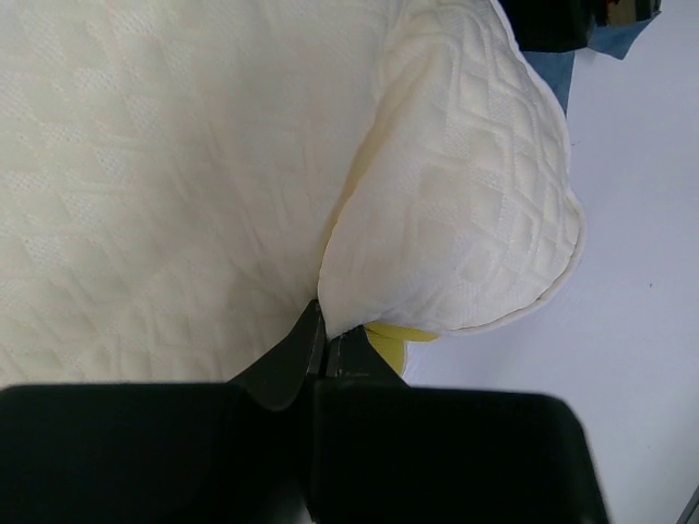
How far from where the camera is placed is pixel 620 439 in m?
0.290

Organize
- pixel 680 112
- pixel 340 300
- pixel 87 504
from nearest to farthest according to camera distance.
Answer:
pixel 87 504 < pixel 340 300 < pixel 680 112

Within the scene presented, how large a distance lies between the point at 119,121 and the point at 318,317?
0.284 feet

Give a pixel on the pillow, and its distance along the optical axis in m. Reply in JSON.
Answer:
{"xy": [459, 185], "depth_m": 0.122}

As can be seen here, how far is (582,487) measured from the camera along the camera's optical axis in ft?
0.096

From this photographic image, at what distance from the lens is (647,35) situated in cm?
25.7

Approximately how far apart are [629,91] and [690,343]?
0.179m

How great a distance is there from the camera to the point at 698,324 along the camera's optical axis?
0.297m

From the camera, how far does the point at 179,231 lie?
0.139 meters

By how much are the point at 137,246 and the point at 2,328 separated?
0.046m

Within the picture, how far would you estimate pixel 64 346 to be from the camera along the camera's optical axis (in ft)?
0.448

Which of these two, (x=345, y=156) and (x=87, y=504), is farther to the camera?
(x=345, y=156)

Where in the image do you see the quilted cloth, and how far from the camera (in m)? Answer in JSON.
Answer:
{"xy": [366, 278], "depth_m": 0.118}

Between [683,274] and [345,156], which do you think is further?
[683,274]

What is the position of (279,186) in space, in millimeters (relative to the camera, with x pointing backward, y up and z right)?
(-139, 26, -23)

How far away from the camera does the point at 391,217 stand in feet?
0.390

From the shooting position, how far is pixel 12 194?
0.422 feet

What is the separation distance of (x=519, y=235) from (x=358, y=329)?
0.189 ft

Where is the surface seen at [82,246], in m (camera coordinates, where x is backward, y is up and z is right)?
(-0.132, 0.006, -0.083)
